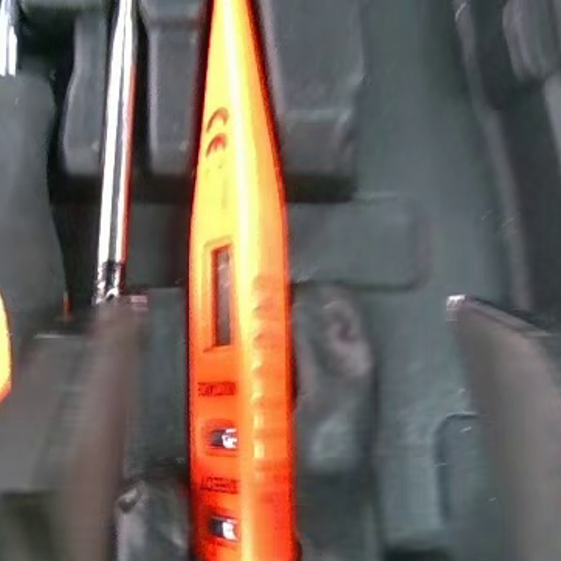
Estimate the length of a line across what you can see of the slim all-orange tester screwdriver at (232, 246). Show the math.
Real span ≈ 1.8 cm
Opposite edges: (189, 248), (286, 245)
Span in pixels = √((286 − 189)² + (248 − 245)²) = 97 px
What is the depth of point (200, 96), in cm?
11.4
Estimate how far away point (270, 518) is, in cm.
9.4
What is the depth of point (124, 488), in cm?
9.8
